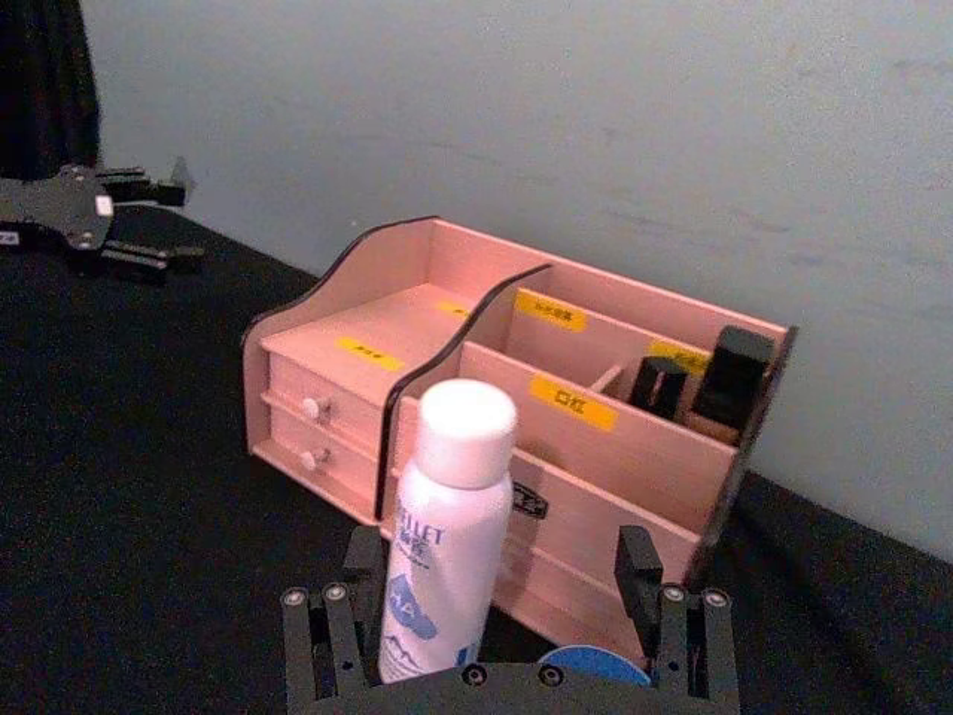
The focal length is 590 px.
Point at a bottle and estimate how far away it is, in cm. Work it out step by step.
Pixel: (445, 522)
Opposite edges: (395, 526), (502, 541)
Span in pixels = √((502 - 395)² + (541 - 526)²) = 108 px
Actual span ≈ 4.0 cm
Depth = focal length · actual span / span in pixels = 590 · 4.0 / 108 = 21.9 cm
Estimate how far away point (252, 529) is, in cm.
33.1
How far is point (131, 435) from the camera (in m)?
0.389
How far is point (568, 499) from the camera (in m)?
0.270
